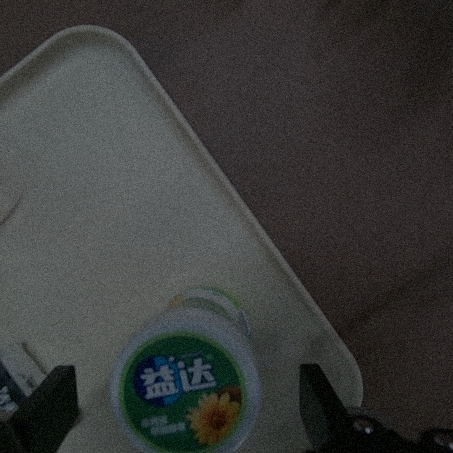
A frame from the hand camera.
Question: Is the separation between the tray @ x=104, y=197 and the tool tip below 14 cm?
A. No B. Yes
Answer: B

